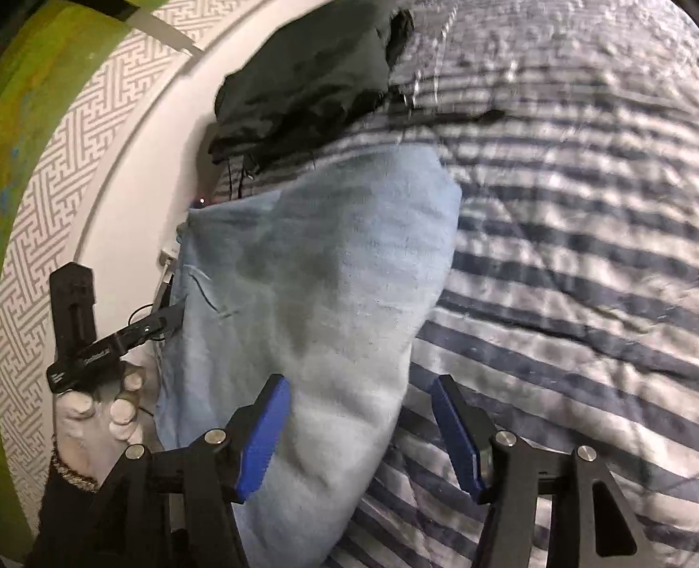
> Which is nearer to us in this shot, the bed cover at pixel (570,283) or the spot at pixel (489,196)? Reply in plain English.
The bed cover at pixel (570,283) is nearer the lens.
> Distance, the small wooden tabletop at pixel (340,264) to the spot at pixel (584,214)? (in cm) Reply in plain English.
This photo doesn't show any small wooden tabletop.
